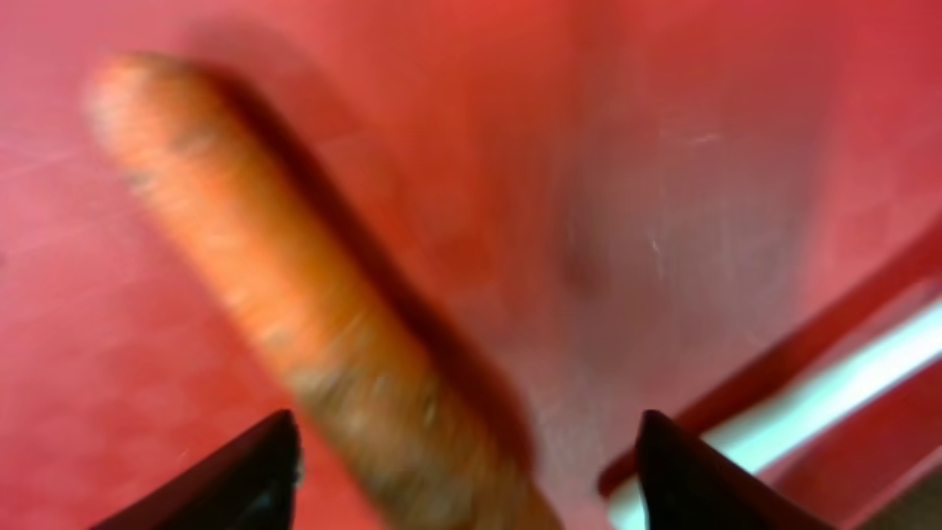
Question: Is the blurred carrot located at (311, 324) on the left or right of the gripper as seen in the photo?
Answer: Left.

